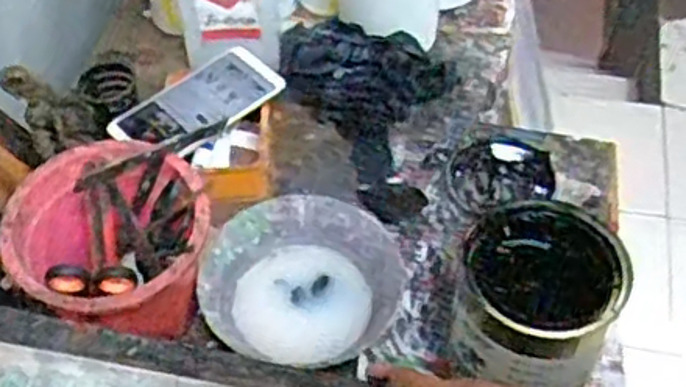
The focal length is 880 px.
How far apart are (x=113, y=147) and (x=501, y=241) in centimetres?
31.0

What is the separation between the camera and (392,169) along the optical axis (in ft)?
2.727

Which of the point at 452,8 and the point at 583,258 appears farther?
the point at 452,8

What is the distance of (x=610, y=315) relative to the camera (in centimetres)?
57.4

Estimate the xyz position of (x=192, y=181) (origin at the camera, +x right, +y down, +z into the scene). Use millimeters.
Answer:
(-116, -9, 664)

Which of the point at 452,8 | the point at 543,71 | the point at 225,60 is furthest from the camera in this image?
the point at 543,71

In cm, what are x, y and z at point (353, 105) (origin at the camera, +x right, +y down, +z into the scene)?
(0.8, -8.6, 86.1)

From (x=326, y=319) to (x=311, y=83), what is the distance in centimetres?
26.0

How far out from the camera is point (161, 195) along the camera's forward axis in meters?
0.679

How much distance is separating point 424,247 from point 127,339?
1.023 feet

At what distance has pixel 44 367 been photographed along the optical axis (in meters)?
0.484

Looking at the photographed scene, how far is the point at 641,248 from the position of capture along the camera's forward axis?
5.281 feet

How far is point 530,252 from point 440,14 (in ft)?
1.453

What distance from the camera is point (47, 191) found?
2.171ft

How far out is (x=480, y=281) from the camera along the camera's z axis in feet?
1.916

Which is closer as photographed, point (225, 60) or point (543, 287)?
point (543, 287)

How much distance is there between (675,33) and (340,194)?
1.411m

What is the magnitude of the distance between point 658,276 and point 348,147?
0.936 metres

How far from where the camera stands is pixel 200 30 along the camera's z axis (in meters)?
0.881

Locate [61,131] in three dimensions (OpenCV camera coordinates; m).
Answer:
(-0.232, -0.051, 0.705)

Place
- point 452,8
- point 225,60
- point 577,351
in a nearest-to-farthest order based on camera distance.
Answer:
point 577,351, point 225,60, point 452,8

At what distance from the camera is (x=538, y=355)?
0.583 m
